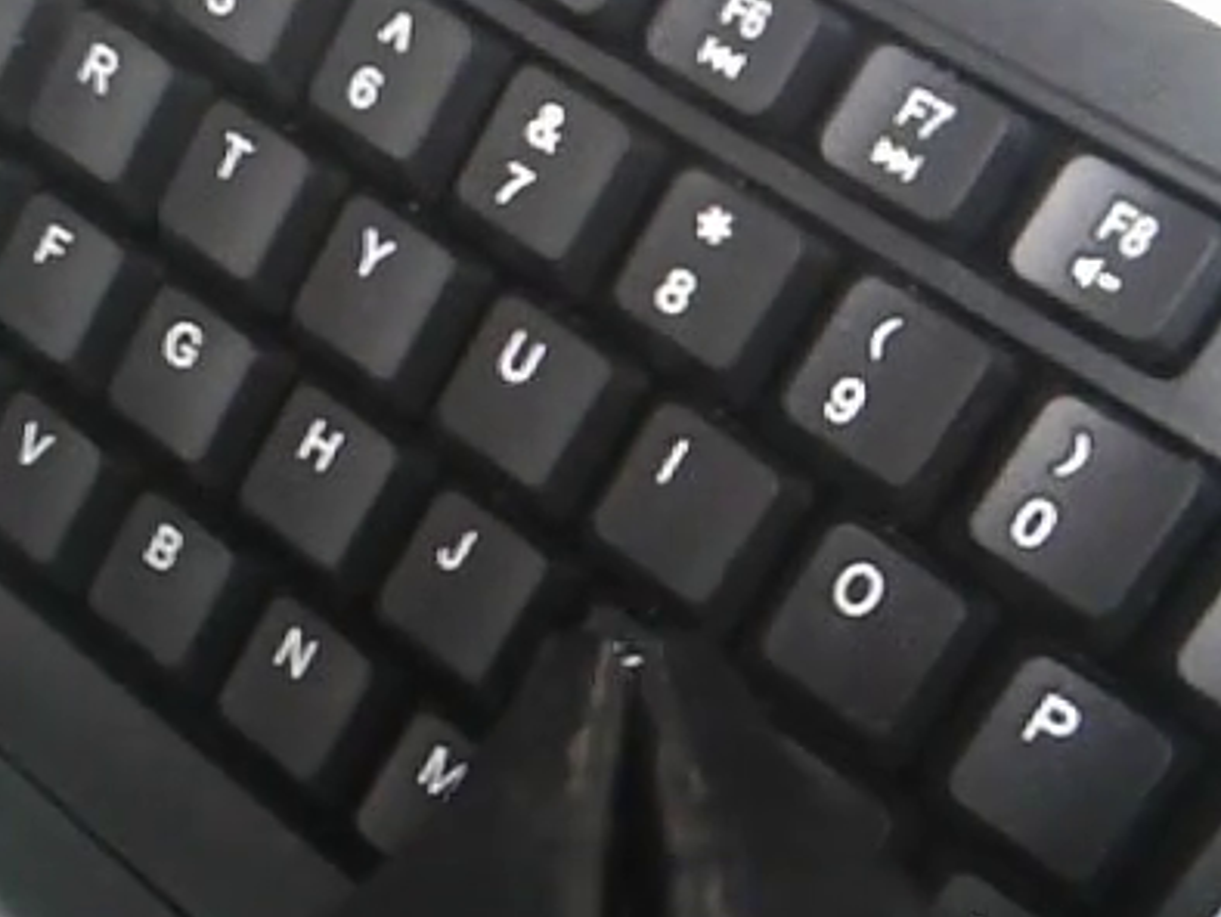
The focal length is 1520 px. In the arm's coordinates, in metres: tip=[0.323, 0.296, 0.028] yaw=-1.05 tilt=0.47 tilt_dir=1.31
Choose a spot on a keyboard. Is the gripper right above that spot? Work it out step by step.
Keyboard: pixel (286, 215)
Spot straight below the gripper: (699, 765)
Offset right in the picture ≈ -0.045 m
Offset up in the picture ≈ 0.051 m
Picture right, in the arm's axes = (cos(yaw), sin(yaw)) = (cos(-1.05), sin(-1.05)) = (0.498, -0.867)
Picture up, in the arm's axes = (-sin(yaw), cos(yaw)) = (0.867, 0.498)
Move = offset right × picture right + offset up × picture up = -0.045 × (0.498, -0.867) + 0.051 × (0.867, 0.498) = (0.022, 0.064) m
New position = tip + move = (0.323, 0.296) + (0.022, 0.064) = (0.345, 0.360) m
Distance to move = √(0.022² + 0.064²) = 0.068 m
Lined up (within 0.02 m)? 0.068 ≥ 0.02, so no
